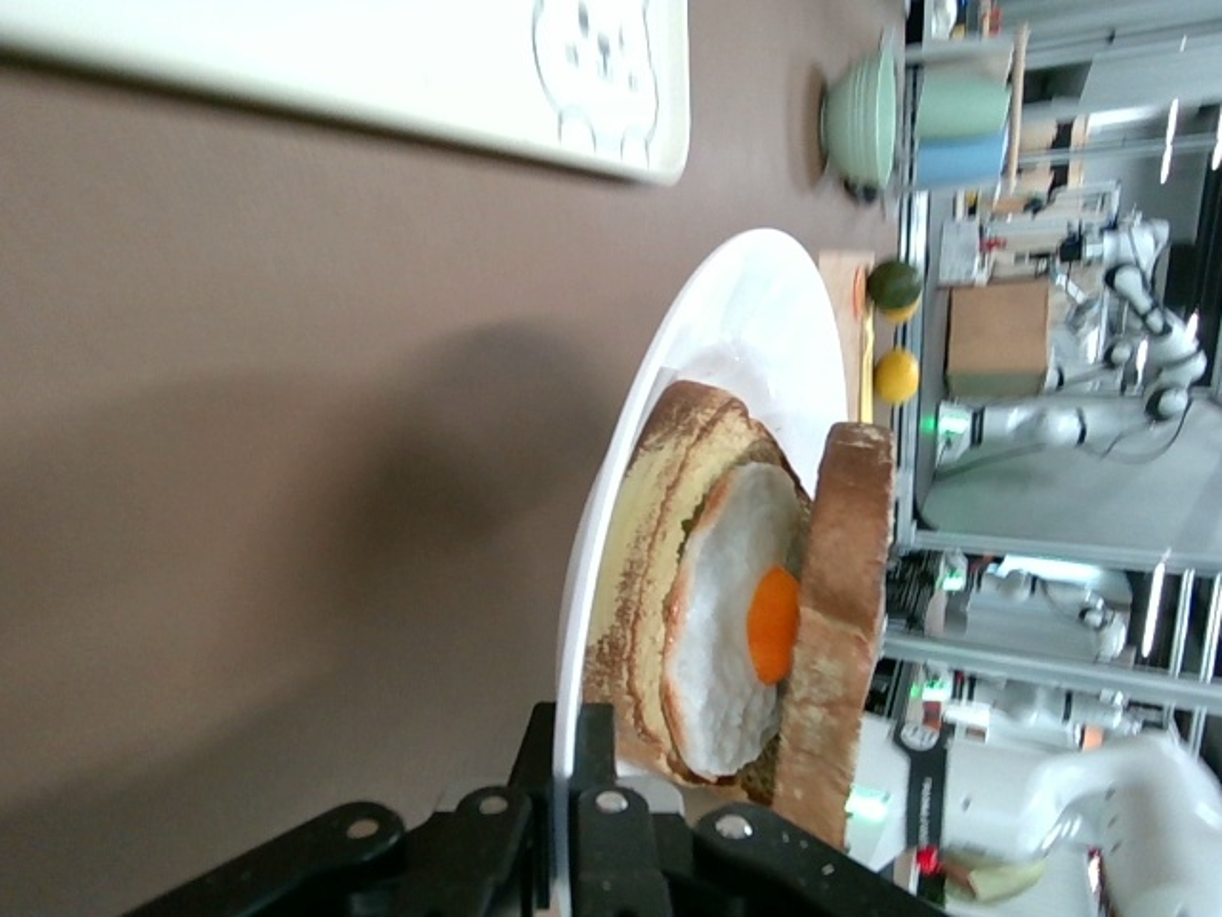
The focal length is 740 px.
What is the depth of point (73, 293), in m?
0.142
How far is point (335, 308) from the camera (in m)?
0.200
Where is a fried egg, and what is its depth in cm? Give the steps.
Location: (732, 629)
Opposite edges: (712, 779), (752, 462)
Apparent size = √((752 − 712)² + (779 − 462)²) = 320 px
Real size ≈ 8.8 cm
Distance from the camera = focal length × real size ÷ apparent size = 740 × 8.8 ÷ 320 = 20.4 cm
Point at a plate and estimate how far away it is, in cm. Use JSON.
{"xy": [749, 329], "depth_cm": 24.0}
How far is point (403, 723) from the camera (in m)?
0.235
